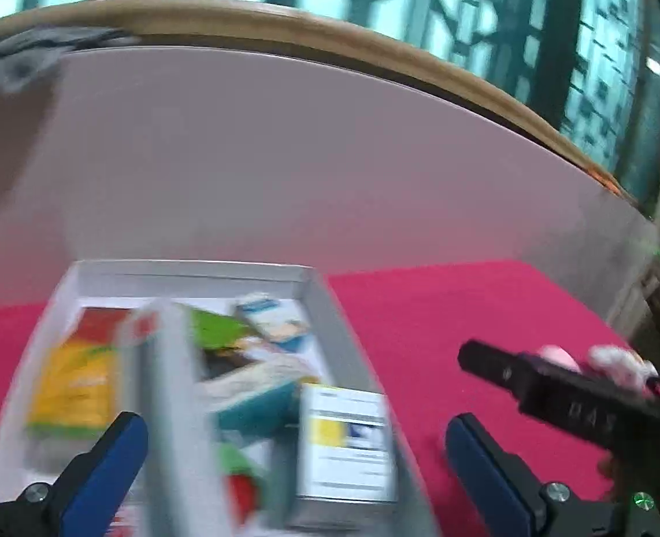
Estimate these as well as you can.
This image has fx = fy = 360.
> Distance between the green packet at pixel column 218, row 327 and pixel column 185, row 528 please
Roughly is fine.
Close to 192 mm.
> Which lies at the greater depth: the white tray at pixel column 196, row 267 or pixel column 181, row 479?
That would be the white tray at pixel column 196, row 267.
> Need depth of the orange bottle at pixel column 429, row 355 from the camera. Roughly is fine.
I can't answer that: there isn't an orange bottle in the photo.
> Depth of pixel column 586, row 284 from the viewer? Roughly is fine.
I'd estimate 1137 mm.
